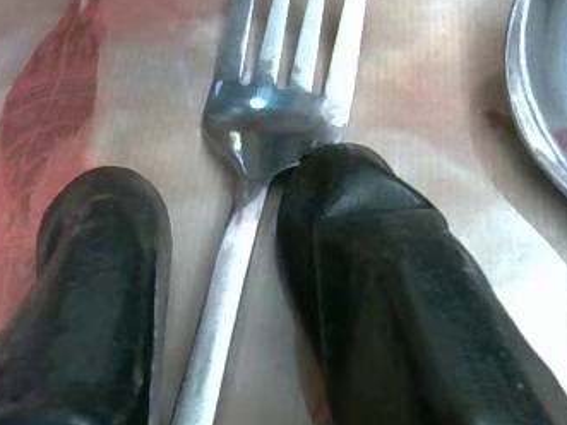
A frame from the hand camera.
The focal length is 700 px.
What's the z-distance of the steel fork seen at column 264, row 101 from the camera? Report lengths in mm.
It's about 107 mm away.
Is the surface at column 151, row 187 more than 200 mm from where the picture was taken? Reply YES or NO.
NO.
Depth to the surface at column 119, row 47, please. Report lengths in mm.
Approximately 119 mm.
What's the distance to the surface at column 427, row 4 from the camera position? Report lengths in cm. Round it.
It's about 12 cm away.
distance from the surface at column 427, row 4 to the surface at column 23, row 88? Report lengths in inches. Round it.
Close to 3 in.
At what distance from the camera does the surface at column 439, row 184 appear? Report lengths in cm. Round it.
Its depth is about 11 cm.
